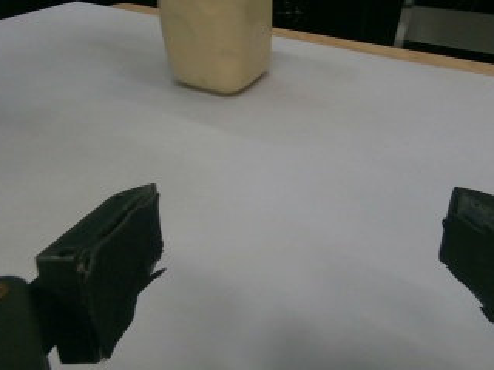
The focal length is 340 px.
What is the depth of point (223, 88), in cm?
30.4
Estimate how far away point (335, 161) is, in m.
0.240
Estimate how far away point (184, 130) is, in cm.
27.0
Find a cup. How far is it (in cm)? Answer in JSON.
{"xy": [216, 42], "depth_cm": 27.6}
